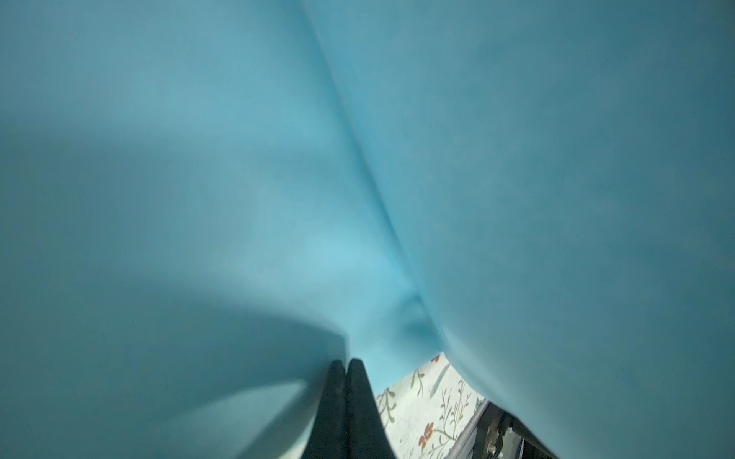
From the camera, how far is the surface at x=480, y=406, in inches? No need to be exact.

Around 11 inches

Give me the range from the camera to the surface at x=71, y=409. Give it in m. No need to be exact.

Around 0.05 metres

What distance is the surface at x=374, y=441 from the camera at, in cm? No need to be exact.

Around 6 centimetres

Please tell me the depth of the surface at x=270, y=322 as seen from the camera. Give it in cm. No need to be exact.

Around 8 centimetres

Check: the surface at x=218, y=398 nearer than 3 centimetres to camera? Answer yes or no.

No

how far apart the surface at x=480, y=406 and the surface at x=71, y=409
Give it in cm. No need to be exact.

Around 32 centimetres

